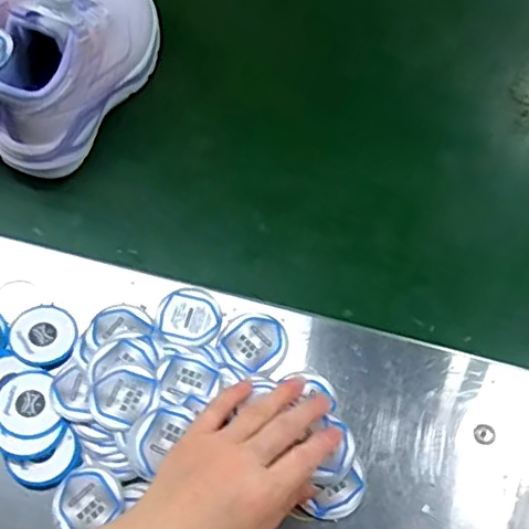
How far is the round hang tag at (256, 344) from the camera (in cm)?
46.7
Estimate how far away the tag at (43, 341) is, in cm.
47.3
